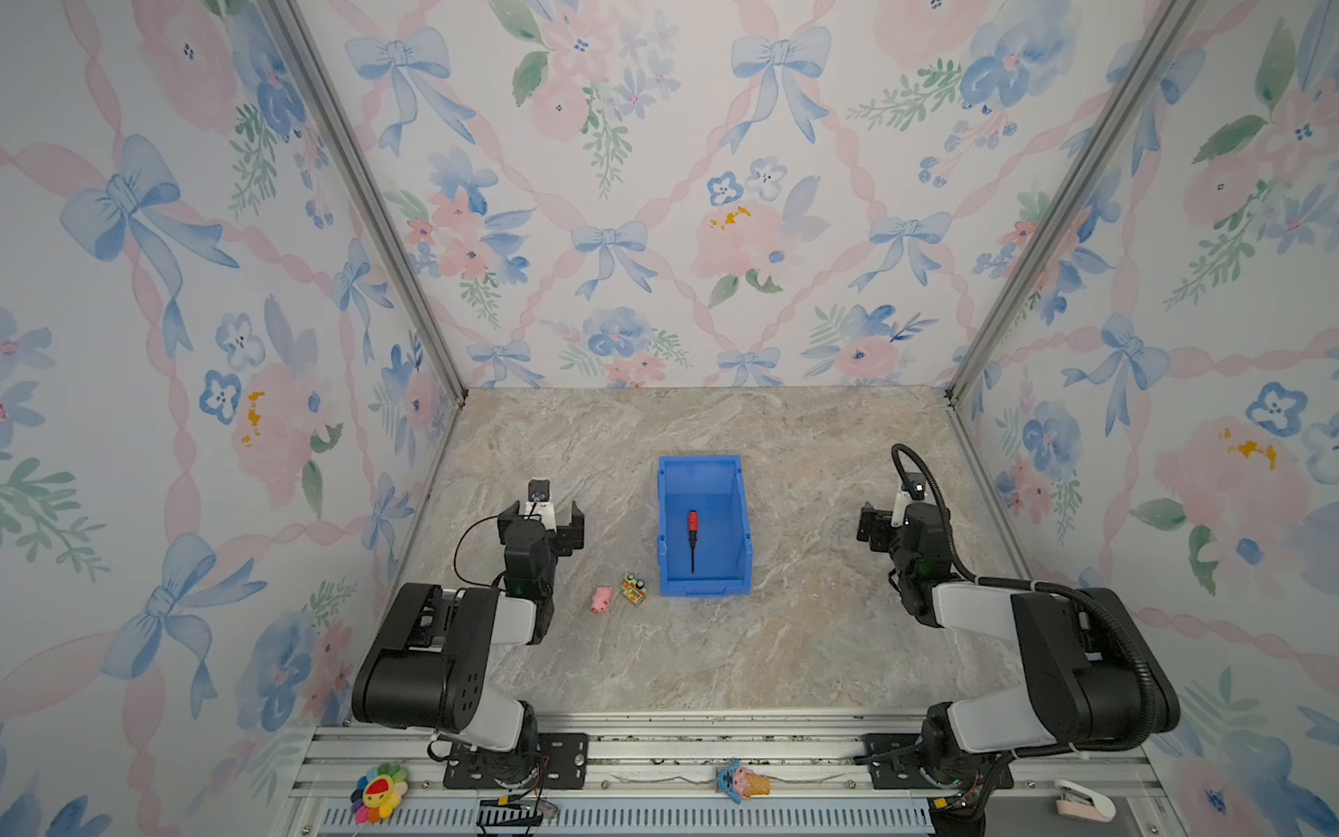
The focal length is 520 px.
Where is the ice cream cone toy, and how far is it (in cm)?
(739, 782), 71.2 cm
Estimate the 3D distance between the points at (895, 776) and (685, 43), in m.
1.092
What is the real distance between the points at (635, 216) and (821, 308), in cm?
42.4
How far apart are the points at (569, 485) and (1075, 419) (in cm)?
93.0
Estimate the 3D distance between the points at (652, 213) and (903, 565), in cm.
72.5
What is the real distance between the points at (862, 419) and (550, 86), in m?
0.871
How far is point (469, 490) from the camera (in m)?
1.055
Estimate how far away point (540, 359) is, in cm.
119.4
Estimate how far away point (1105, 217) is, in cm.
83.8
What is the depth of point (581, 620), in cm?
89.2
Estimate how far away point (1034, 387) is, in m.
1.005
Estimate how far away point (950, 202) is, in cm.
91.8
